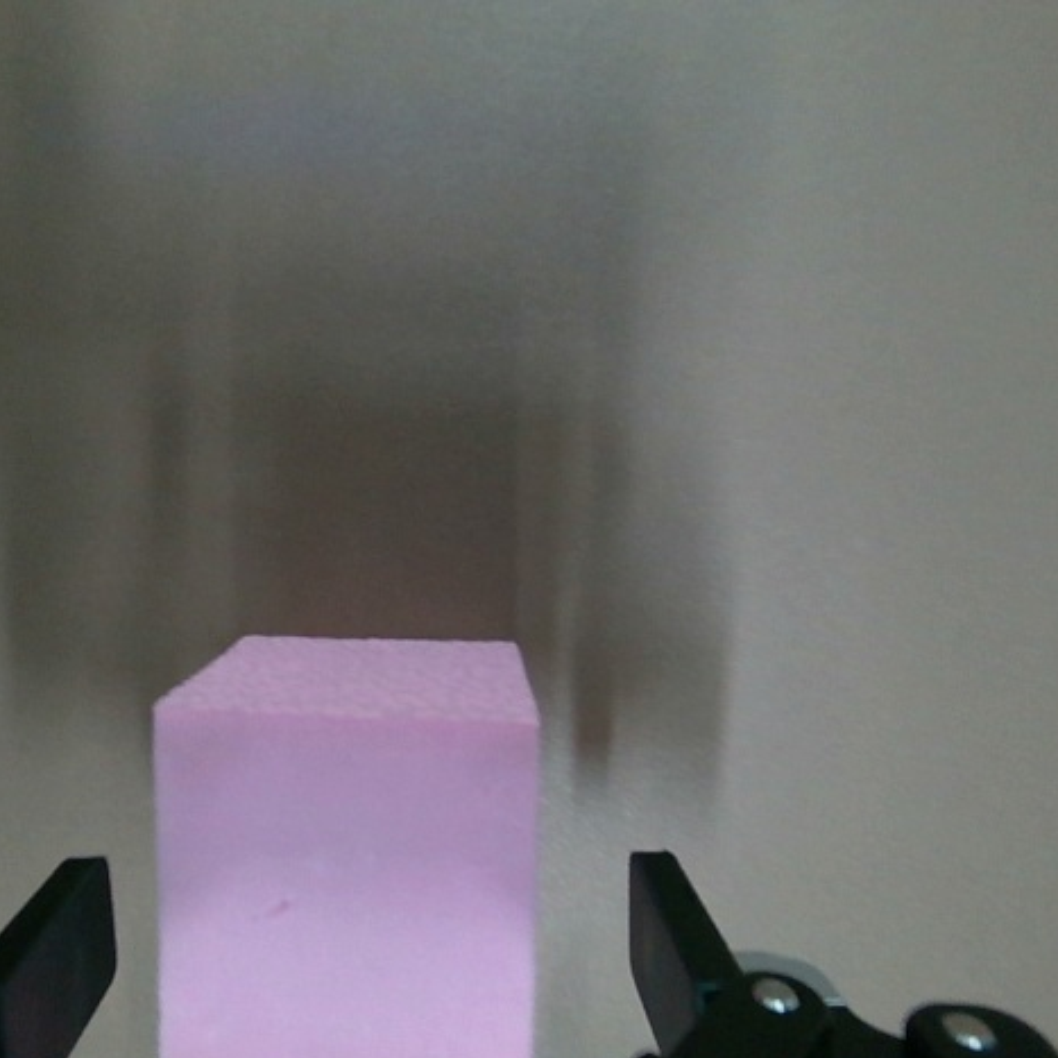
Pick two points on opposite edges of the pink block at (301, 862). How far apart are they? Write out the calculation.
Real size ≈ 5.6 cm
Edges: (159, 862), (533, 862)
Size in the image = 533 - 159 = 374 px
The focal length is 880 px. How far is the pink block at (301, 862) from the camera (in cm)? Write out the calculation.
Depth = focal length · real size / size in the image = 880 · 5.6 / 374 = 13.2 cm
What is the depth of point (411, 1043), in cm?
13.3
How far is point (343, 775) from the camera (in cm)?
13.1
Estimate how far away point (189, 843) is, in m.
0.13
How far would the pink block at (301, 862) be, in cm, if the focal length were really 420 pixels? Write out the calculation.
Depth = focal length · real size / size in the image = 420 · 5.6 / 374 = 6.3 cm
